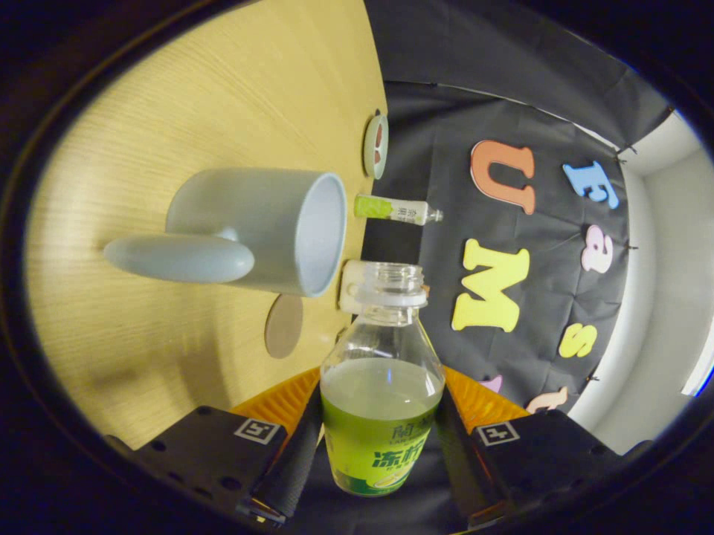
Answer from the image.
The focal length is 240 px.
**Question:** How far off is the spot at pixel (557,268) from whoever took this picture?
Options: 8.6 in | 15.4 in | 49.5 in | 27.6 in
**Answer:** 27.6 in

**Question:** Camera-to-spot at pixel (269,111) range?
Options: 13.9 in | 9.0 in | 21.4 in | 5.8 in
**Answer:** 5.8 in

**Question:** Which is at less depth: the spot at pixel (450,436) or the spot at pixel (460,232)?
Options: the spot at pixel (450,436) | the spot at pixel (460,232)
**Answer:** the spot at pixel (450,436)

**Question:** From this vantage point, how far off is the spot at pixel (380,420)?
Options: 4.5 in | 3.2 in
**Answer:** 3.2 in

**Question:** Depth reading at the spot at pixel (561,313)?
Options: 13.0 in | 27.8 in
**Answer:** 27.8 in

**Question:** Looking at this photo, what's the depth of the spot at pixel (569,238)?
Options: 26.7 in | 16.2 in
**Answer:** 26.7 in

